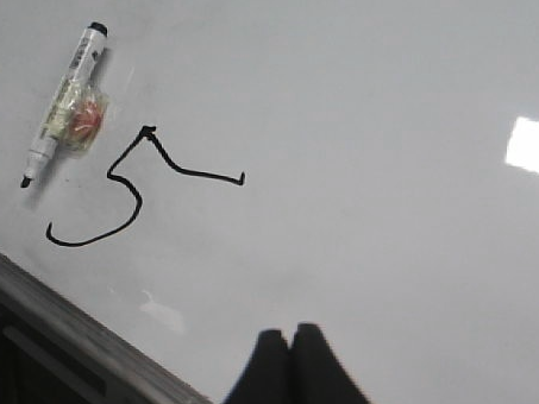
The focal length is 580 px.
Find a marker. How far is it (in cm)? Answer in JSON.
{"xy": [91, 46], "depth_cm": 42.8}
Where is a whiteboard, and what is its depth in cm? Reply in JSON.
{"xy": [490, 296], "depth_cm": 29.8}
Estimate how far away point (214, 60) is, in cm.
40.6
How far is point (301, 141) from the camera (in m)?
0.363
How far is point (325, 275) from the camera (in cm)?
32.9
